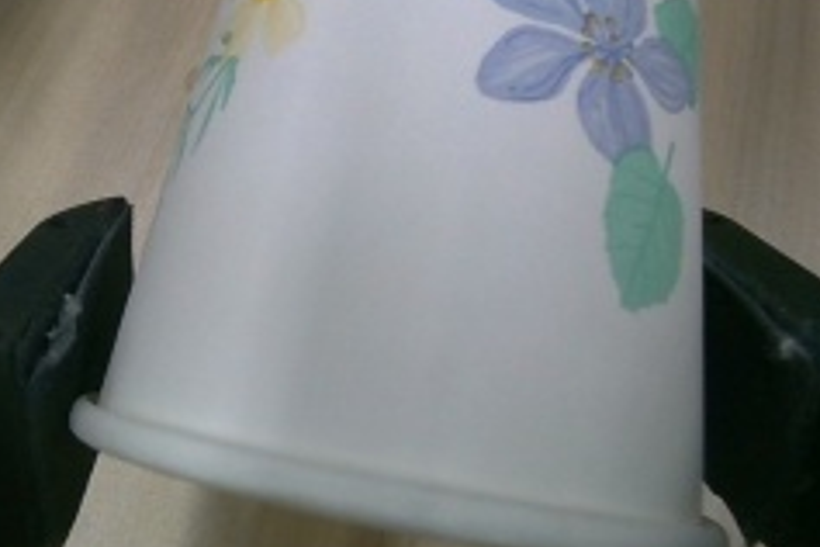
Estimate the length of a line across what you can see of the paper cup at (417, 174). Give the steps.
Physical size ≈ 4.4 cm
Edges: (171, 174), (697, 174)
Apparent size = 697 - 171 = 526 px
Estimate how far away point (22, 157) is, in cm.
16.1
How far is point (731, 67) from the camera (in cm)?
17.4
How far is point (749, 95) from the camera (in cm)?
17.1
